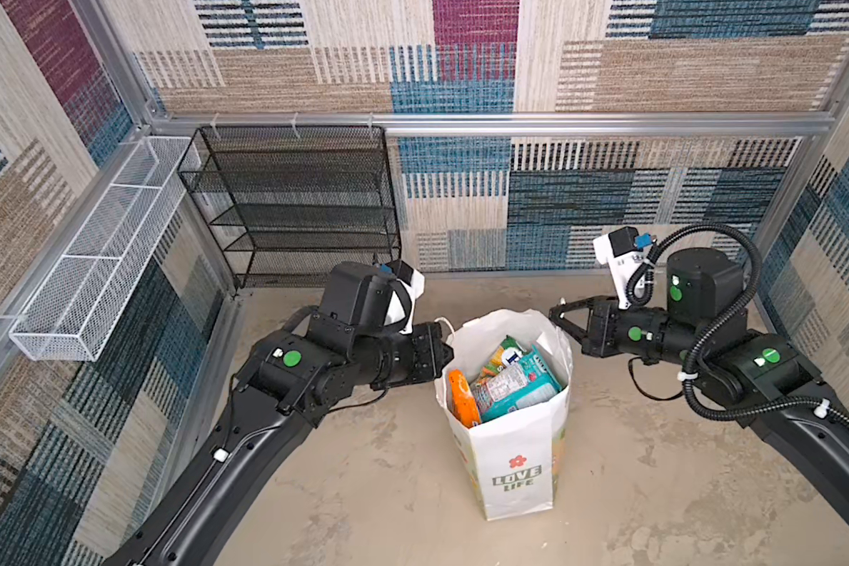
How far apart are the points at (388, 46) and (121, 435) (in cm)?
76.4
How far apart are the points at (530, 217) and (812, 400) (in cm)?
78.0
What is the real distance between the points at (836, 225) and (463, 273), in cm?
74.5
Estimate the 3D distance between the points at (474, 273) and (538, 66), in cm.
49.2
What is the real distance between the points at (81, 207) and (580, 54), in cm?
80.6
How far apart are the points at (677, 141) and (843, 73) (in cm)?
27.7
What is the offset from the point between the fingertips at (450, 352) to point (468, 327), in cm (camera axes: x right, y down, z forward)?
2.2, -3.2, 10.2
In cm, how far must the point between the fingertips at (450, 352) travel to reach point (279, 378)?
28.4
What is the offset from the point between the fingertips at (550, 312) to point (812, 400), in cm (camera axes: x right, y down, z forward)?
19.9, 8.3, -21.8
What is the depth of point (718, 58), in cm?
91.6
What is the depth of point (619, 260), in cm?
62.6
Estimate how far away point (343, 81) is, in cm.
92.2
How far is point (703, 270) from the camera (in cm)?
51.7
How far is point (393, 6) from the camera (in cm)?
83.0
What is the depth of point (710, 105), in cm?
98.3
